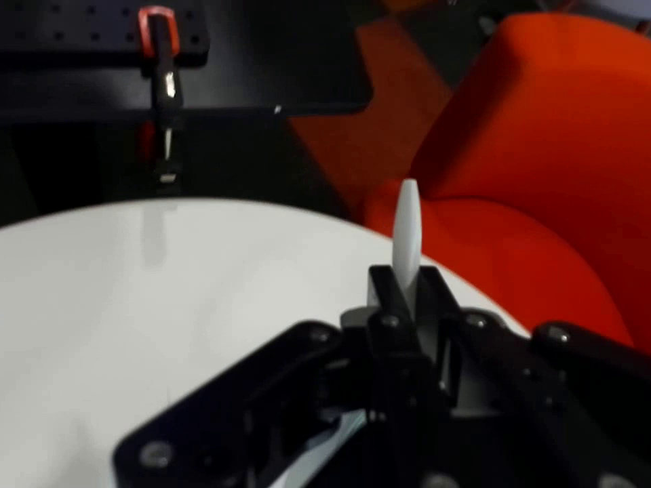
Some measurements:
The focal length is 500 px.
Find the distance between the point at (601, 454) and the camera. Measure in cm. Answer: 7.6 cm.
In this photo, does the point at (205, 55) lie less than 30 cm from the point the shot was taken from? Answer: Nope.
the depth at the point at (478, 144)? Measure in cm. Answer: 83.3 cm.
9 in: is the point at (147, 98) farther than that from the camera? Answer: Yep.
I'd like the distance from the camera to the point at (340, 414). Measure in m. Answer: 0.125 m.
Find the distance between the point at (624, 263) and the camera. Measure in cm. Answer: 102.2 cm.
